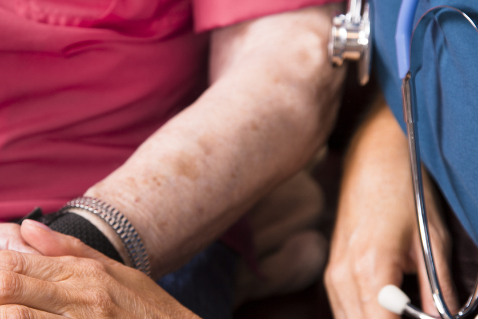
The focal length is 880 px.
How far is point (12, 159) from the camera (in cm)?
48.8
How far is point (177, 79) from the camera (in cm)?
53.5
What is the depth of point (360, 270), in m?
0.48
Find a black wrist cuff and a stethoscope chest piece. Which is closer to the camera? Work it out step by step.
Black wrist cuff: at (77, 231), depth ≈ 42.3 cm
Stethoscope chest piece: at (353, 36), depth ≈ 48.6 cm
Compare the depths: 42.3 < 48.6
Answer: black wrist cuff
